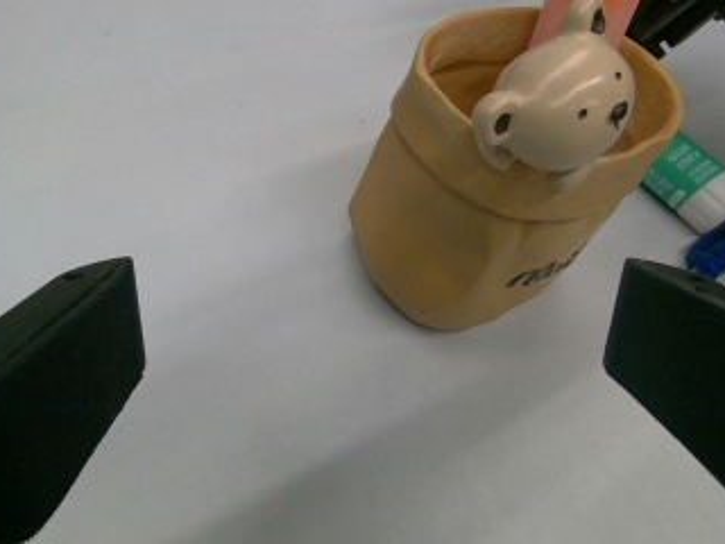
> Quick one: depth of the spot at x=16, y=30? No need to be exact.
23cm
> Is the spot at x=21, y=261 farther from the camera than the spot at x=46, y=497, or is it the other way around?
The spot at x=21, y=261
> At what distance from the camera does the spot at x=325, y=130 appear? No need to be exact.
22cm
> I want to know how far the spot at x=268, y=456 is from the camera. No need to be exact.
14cm
